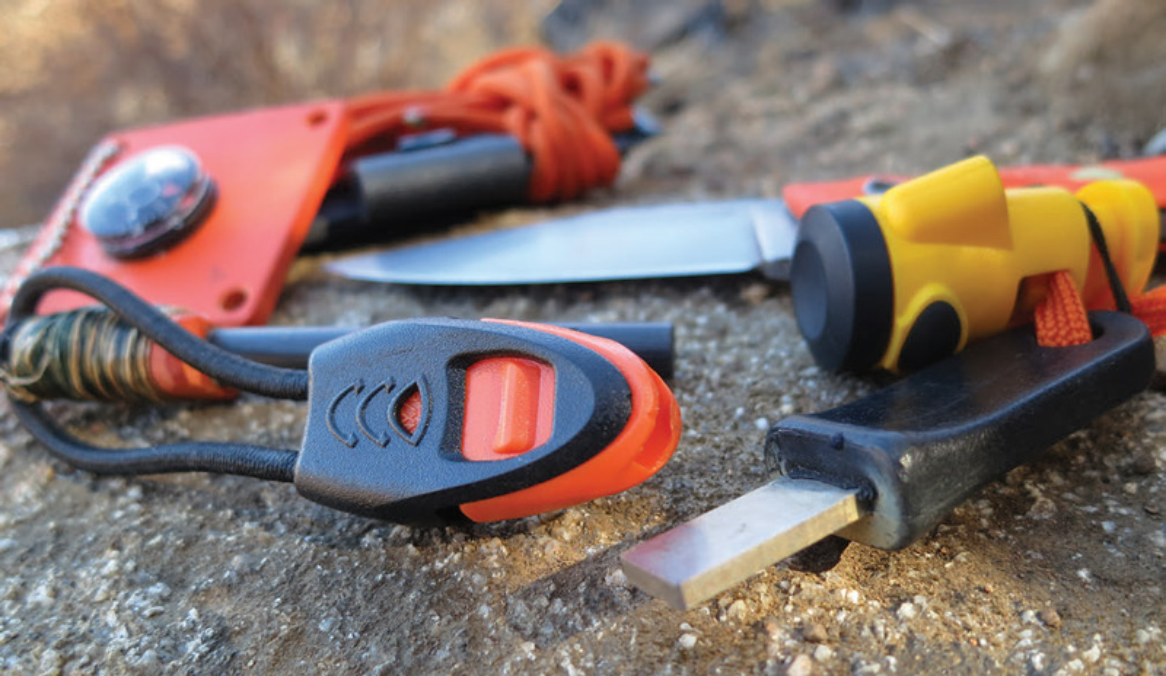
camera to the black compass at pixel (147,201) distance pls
9.4 inches
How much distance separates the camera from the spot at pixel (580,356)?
5.9 inches
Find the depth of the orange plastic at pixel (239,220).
9.8 inches
